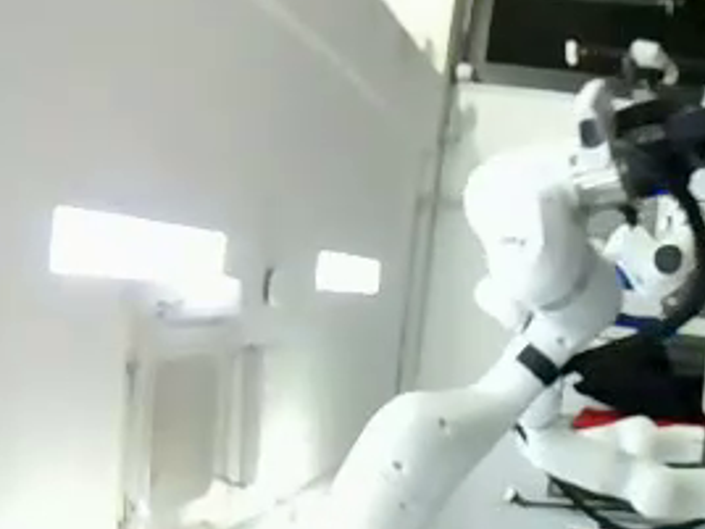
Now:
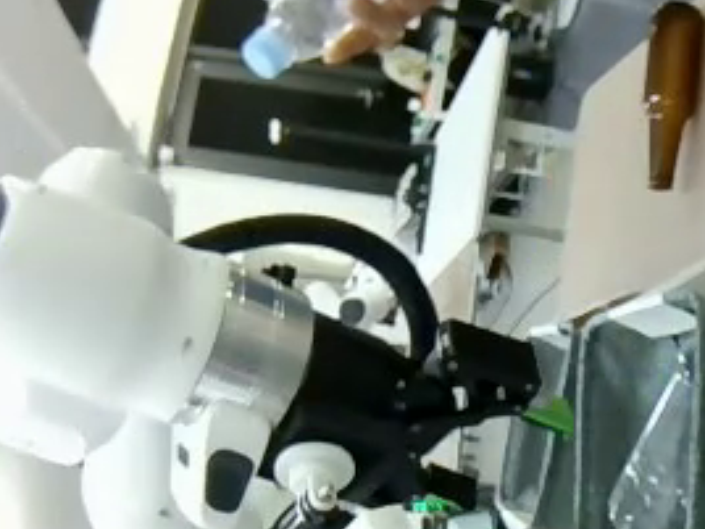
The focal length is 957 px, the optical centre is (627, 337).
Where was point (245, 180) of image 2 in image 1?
[545, 95]
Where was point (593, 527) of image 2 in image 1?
out of view
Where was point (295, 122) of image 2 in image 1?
[593, 41]
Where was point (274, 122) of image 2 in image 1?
[571, 43]
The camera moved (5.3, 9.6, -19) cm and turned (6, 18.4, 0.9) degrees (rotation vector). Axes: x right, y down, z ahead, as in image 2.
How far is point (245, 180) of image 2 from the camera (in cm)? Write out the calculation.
In image 1: (545, 95)
Lens distortion: too large to triangulate
Depth ≈ 500.7 cm
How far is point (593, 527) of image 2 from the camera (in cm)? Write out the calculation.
In image 1: out of view, so can't triangulate
Depth ≈ 84.7 cm
